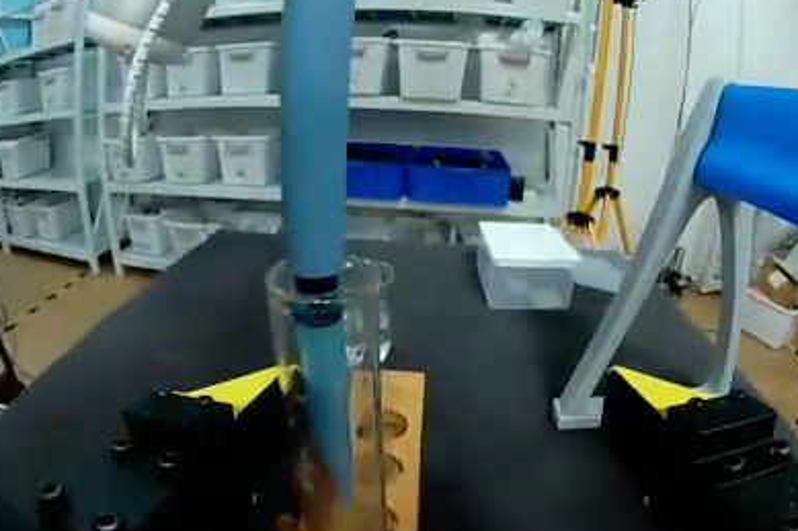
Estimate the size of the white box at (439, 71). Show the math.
True size ~ 24.5 cm
Endpoints: (401, 68), (464, 73)
Size in pixels = sqrt((464 - 401)**2 + (73 - 68)**2) = 63 px
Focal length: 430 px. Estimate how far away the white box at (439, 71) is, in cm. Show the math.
Distance from the camera = focal length * true size / size in pixels = 430 * 24.5 / 63 = 167.2 cm
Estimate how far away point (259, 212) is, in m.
2.067
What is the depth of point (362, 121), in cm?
225.4
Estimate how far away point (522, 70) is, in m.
1.613
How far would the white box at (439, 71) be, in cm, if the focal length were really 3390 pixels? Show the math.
Distance from the camera = focal length * true size / size in pixels = 3390 * 24.5 / 63 = 1318.3 cm
